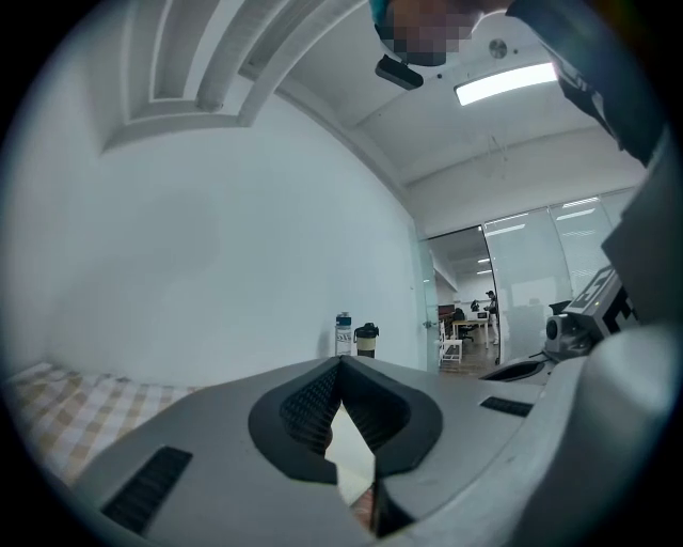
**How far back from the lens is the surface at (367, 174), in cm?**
151.2 cm

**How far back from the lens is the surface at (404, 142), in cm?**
215.8 cm

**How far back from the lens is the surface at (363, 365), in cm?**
8.5 cm

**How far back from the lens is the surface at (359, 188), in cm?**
130.3 cm

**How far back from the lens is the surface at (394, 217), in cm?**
180.6 cm

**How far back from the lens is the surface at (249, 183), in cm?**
58.8 cm

